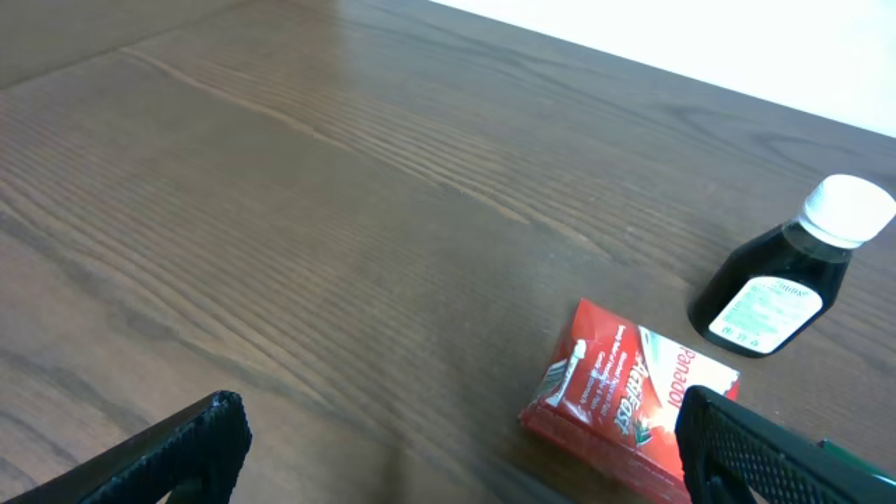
Are the gripper fingertips closer than 12 in to the red box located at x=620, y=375? Answer: yes
